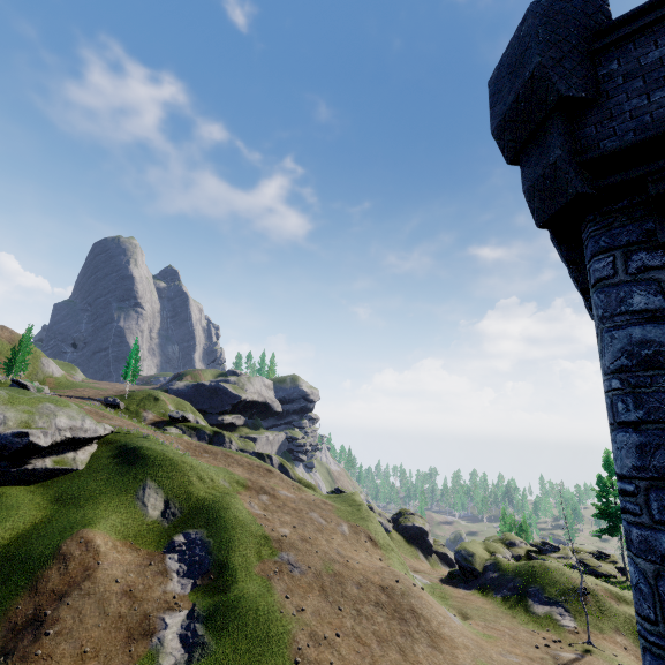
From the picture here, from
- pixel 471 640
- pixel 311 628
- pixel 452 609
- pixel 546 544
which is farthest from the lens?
pixel 546 544

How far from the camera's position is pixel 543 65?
519 centimetres

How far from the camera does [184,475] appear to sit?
108 ft

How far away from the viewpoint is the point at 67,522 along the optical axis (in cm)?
2509

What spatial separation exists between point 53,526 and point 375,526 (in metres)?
25.1

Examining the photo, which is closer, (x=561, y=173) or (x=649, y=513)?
(x=649, y=513)

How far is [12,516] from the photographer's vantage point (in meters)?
24.6

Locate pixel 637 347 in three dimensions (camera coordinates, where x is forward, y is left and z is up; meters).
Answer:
(4.59, -3.68, -0.18)

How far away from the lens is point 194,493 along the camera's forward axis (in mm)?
31563

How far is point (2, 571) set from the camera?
21.2m

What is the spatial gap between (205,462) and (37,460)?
15.2 meters

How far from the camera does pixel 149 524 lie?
27.8 m

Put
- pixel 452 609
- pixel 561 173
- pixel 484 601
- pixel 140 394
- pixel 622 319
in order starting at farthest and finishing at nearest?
1. pixel 140 394
2. pixel 484 601
3. pixel 452 609
4. pixel 561 173
5. pixel 622 319

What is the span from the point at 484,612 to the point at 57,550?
1195 inches

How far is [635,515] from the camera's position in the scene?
4.32 metres

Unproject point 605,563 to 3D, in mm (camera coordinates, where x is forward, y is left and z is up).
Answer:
(43591, -31118, -26414)

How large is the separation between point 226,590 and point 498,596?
2361 centimetres

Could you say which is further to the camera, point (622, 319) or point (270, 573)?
point (270, 573)

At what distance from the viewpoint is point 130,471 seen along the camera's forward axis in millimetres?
31408

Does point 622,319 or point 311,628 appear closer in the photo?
point 622,319

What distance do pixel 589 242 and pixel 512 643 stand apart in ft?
92.7

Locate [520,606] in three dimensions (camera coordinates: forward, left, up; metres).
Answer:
(29.32, -14.45, -21.27)

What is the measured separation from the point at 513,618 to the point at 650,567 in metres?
31.6
